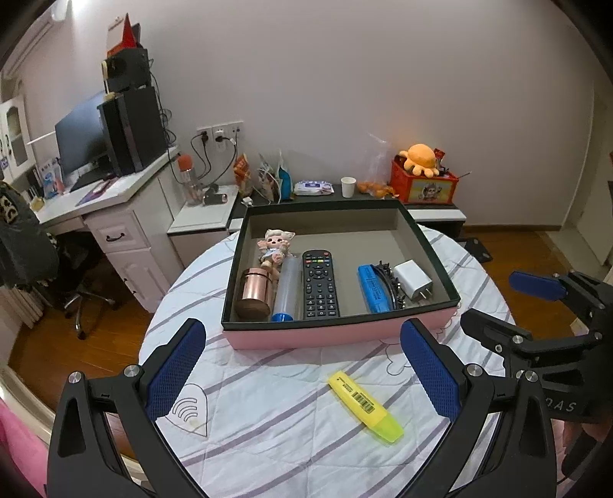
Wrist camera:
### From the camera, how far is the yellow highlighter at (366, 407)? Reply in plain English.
It's roughly 19.6 cm from the lens.

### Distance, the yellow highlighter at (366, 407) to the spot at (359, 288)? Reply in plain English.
Around 17.0 cm.

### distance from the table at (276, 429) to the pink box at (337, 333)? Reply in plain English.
They're about 12.7 cm apart.

